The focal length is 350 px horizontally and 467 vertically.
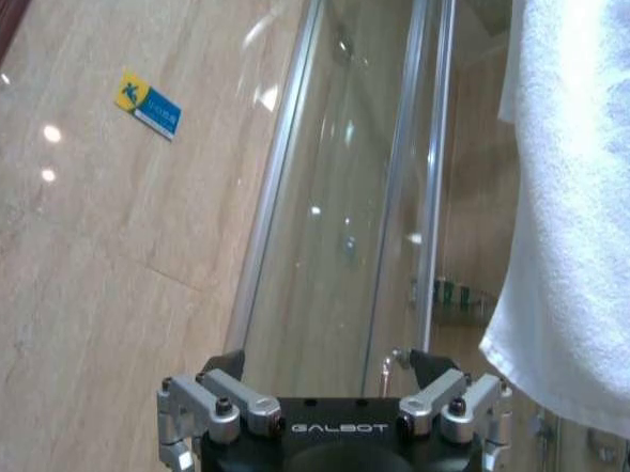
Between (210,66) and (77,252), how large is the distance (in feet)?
1.405

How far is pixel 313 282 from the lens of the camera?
92.4 centimetres

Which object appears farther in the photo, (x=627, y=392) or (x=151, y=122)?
(x=151, y=122)

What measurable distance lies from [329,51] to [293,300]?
55.3 cm

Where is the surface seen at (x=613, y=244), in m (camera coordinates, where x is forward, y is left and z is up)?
(0.380, -0.325, -0.007)

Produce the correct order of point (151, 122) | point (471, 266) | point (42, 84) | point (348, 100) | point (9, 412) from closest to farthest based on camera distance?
point (9, 412)
point (42, 84)
point (151, 122)
point (348, 100)
point (471, 266)

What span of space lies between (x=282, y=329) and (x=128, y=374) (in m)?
0.341

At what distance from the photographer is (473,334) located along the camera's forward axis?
1.282m

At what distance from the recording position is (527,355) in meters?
0.414

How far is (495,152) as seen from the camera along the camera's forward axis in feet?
4.658

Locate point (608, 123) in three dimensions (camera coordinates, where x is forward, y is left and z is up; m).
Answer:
(0.432, -0.361, 0.104)

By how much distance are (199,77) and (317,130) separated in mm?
326

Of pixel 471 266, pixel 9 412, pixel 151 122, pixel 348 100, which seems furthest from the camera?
pixel 471 266

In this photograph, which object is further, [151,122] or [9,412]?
[151,122]

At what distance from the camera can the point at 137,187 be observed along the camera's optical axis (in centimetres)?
70.1

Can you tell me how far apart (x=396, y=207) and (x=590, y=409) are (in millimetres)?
320

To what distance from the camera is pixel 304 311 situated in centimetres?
90.2

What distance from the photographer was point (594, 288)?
1.209 ft

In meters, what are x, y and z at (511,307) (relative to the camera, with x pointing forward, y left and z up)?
(0.443, -0.251, -0.068)

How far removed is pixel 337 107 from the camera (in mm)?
1021

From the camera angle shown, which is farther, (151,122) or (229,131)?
(229,131)

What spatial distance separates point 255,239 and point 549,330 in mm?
621

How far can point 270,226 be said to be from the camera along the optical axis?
85.9cm
